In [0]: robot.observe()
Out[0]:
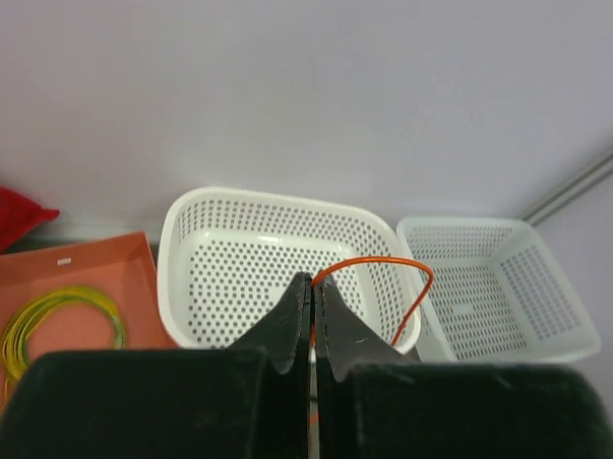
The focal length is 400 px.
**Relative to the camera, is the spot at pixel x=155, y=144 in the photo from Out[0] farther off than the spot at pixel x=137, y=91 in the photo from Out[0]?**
yes

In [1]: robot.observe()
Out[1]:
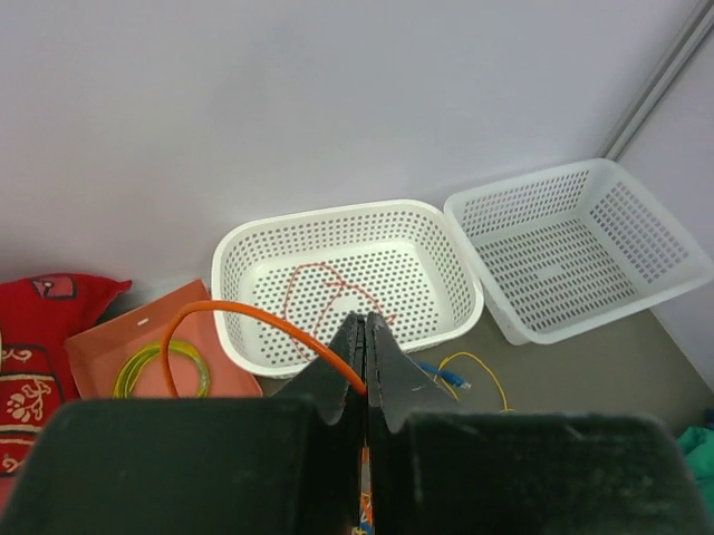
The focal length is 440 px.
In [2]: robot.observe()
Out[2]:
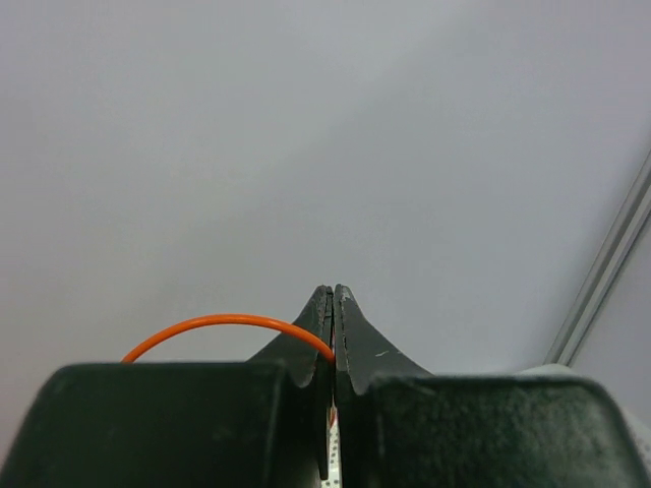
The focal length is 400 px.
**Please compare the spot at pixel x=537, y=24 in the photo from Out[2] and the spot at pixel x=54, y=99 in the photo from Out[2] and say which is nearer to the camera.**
the spot at pixel x=54, y=99 in the photo from Out[2]

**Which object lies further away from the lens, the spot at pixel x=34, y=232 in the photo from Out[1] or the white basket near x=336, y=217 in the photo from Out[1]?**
the white basket near x=336, y=217 in the photo from Out[1]

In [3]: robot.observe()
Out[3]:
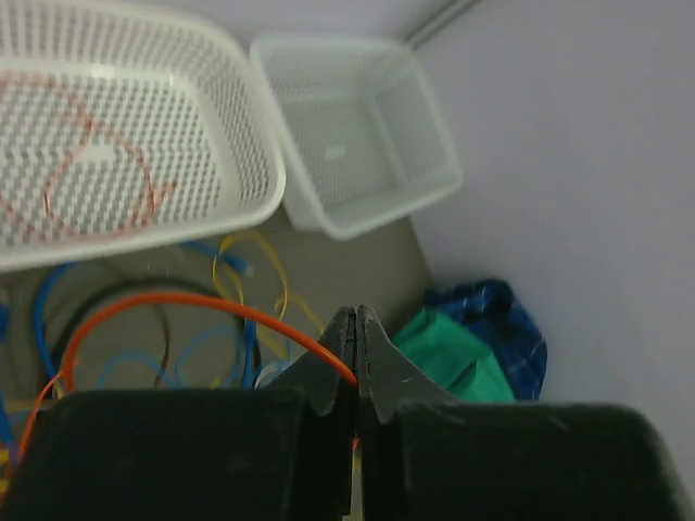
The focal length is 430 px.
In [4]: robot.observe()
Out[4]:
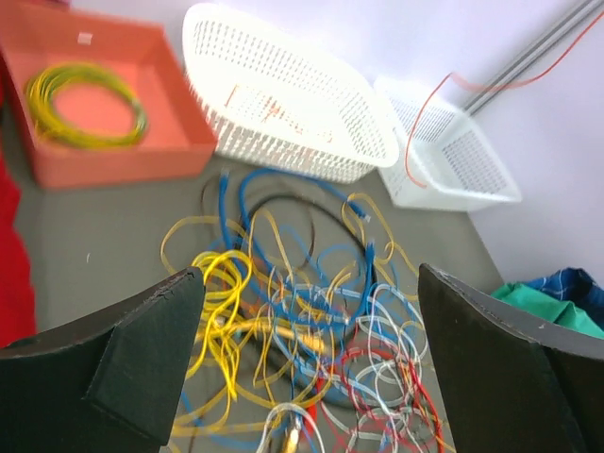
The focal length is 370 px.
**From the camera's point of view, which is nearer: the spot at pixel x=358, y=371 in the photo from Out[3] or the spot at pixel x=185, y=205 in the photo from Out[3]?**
the spot at pixel x=358, y=371 in the photo from Out[3]

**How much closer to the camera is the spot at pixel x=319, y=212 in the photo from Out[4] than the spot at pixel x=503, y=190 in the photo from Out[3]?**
13.7 cm

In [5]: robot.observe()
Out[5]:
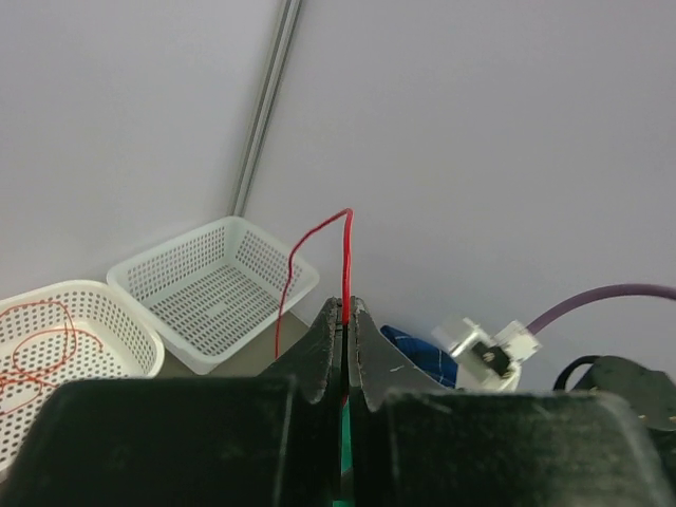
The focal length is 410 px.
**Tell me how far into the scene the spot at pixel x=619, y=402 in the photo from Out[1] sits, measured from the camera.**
61.3 cm

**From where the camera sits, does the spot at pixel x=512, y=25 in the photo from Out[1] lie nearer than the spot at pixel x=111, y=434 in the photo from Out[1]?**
no

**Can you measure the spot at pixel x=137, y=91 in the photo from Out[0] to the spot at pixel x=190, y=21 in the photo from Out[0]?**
9.6 cm

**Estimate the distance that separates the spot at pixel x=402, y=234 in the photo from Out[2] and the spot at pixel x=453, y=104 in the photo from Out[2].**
14.4 cm

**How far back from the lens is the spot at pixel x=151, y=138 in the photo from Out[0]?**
45.9 cm

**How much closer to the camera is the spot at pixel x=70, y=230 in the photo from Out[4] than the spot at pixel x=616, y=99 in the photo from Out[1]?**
31.9 cm

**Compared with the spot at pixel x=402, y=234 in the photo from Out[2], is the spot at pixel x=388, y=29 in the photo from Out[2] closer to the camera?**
yes

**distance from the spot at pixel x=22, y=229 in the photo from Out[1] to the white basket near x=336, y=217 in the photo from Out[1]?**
39.9 cm

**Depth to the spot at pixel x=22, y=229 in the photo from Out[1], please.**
51.4 cm

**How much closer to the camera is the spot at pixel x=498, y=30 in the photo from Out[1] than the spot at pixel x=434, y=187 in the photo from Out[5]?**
20.4 cm

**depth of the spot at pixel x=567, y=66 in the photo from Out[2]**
41.4 cm

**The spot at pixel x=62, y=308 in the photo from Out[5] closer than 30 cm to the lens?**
no

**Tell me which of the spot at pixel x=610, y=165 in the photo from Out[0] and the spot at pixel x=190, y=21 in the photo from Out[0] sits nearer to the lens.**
the spot at pixel x=190, y=21 in the photo from Out[0]

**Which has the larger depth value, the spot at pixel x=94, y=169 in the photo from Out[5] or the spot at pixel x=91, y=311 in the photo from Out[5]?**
the spot at pixel x=91, y=311 in the photo from Out[5]

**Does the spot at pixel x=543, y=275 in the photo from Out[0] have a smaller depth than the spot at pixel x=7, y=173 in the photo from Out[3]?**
no

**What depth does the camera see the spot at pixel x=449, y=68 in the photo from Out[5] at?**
63.2 cm

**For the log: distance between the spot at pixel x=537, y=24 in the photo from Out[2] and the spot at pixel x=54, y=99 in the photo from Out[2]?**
42.0 cm

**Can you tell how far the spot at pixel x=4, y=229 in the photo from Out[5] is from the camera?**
56.0 cm

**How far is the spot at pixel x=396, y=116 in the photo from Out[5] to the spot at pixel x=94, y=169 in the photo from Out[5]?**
48.6 cm

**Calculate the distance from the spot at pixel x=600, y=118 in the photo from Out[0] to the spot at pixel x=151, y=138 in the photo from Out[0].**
63.1 cm

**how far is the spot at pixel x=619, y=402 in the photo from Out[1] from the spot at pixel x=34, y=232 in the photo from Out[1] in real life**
80.5 cm

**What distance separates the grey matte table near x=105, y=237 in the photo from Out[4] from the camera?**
36.4 cm

